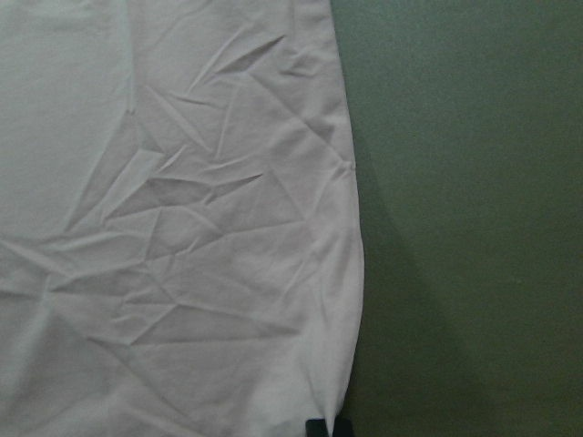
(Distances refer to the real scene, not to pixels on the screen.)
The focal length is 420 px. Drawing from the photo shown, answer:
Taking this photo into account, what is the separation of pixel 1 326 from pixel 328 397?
0.583ft

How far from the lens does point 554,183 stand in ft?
0.64

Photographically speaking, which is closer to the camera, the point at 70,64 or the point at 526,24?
the point at 526,24

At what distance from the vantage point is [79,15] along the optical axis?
0.806ft

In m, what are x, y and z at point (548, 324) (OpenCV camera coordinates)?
(0.113, 0.047, 0.185)

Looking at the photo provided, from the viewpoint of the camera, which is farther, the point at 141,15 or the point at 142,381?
the point at 141,15

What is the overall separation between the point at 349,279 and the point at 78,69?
0.630 ft

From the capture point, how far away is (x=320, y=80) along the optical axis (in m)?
0.22

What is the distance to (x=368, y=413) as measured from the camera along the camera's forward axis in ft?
0.63

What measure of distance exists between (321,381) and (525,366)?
90 mm

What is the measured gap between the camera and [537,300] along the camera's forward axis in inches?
7.38

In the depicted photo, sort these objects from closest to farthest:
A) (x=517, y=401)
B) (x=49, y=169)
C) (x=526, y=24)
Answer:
(x=517, y=401) → (x=526, y=24) → (x=49, y=169)

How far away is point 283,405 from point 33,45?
9.67 inches

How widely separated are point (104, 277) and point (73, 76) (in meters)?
0.12

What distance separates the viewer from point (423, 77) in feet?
0.69

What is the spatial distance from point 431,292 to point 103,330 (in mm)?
164

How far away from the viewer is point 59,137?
0.24 meters

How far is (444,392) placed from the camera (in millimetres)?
188

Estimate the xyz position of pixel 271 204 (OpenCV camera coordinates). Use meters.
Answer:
(-0.010, -0.006, 0.212)

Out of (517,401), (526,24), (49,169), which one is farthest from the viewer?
(49,169)

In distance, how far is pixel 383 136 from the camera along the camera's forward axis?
0.685ft

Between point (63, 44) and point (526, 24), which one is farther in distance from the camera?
point (63, 44)

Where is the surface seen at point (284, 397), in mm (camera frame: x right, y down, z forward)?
(-4, 84, 196)
